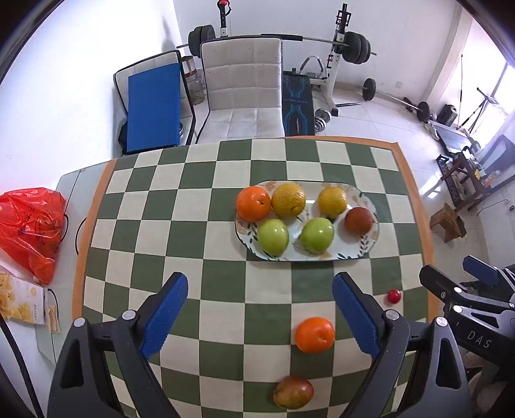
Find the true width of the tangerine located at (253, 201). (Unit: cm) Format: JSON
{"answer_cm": 6.1}
